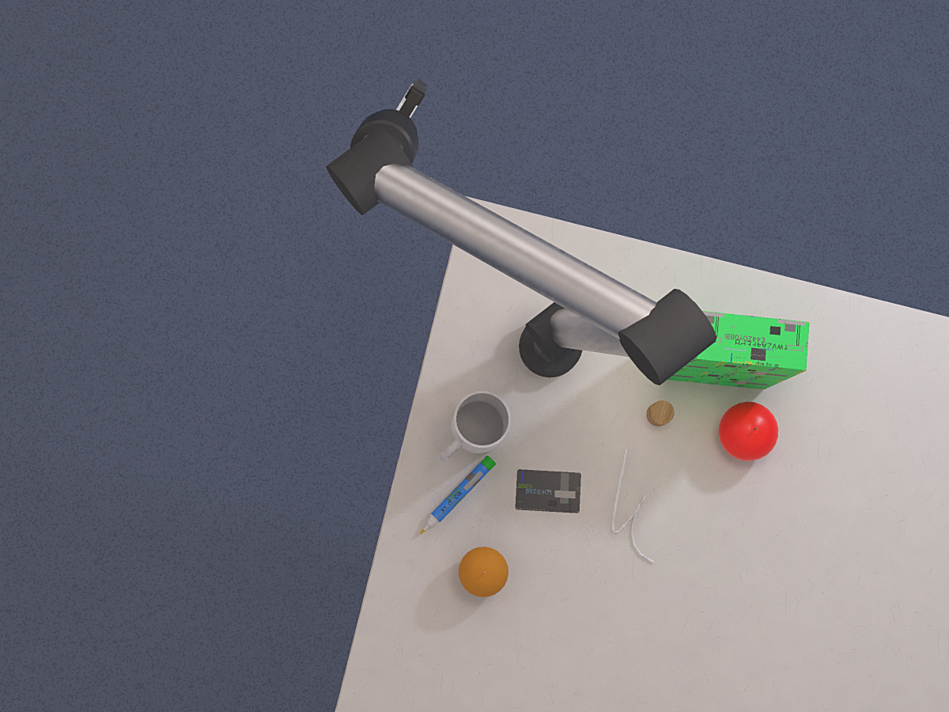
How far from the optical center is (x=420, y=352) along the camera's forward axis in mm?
2891

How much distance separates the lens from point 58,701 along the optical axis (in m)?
2.773

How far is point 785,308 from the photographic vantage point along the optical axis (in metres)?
2.013

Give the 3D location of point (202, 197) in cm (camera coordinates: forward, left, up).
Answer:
(291.1, 53.9, 31.3)

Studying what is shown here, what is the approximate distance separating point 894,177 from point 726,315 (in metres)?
1.348

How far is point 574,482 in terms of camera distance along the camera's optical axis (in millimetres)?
1968

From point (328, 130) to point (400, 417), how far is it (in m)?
0.591

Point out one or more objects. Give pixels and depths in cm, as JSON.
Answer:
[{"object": "mug", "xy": [478, 423], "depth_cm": 196.9}, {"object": "cylinder", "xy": [660, 413], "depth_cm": 195.3}]

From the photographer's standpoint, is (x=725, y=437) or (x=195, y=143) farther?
(x=195, y=143)

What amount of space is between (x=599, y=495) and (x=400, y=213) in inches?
24.43

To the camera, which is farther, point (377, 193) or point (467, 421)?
point (467, 421)

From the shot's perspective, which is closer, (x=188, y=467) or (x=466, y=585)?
(x=466, y=585)

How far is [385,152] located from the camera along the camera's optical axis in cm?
150.0

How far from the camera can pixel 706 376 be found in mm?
1926

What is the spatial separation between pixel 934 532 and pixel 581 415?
0.500 metres

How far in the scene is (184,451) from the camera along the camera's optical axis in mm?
2845

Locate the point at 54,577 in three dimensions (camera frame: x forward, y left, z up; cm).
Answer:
(280.3, 80.0, -42.1)

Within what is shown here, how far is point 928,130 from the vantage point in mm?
2999
